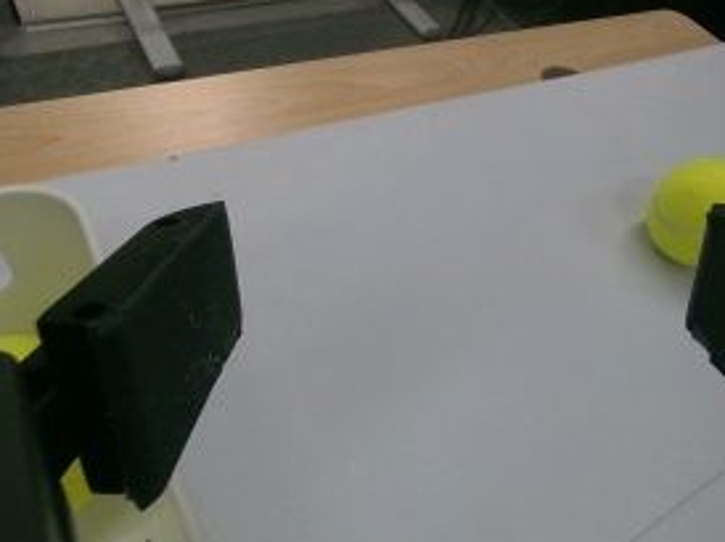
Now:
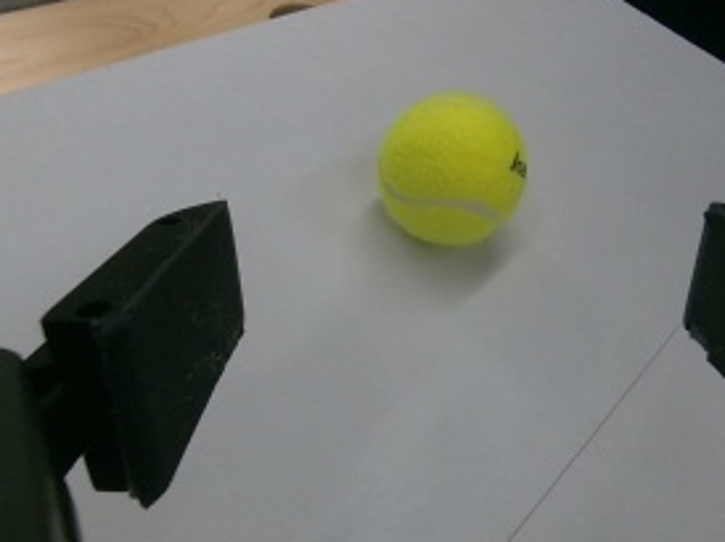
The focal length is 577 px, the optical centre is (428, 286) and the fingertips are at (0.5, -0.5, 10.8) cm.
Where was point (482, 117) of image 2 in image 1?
out of view
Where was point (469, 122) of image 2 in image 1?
out of view
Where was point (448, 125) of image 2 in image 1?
[719, 181]
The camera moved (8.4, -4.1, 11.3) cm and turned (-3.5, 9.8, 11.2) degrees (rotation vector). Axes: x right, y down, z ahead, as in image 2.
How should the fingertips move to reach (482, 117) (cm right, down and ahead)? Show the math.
Same point in image 1: out of view, so can't triangulate
Estimated depth ≈ 23.5 cm
Right of the camera = (x − centre x) × depth ÷ focal length = (482 − 428) × 23.5 ÷ 577 = 2.2 cm
Down from the camera = (y − centre y) × depth ÷ focal length = (117 − 286) × 23.5 ÷ 577 = -6.9 cm
From the fingertips = (right, down, depth) − fingertips = (2.2, -6.9, 23.5) − (0.5, -0.5, 10.8) = (1.7, -6.4, 12.7) cm
Would closing now pinch that exact spot? no
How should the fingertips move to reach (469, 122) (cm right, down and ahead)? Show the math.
Same point in image 1: out of view, so can't triangulate
Estimated depth ≈ 23.2 cm
Right of the camera = (x − centre x) × depth ÷ focal length = (469 − 428) × 23.2 ÷ 577 = 1.6 cm
Down from the camera = (y − centre y) × depth ÷ focal length = (122 − 286) × 23.2 ÷ 577 = -6.6 cm
From the fingertips = (right, down, depth) − fingertips = (1.6, -6.6, 23.2) − (0.5, -0.5, 10.8) = (1.1, -6.1, 12.4) cm
Would closing now pinch that exact spot? no
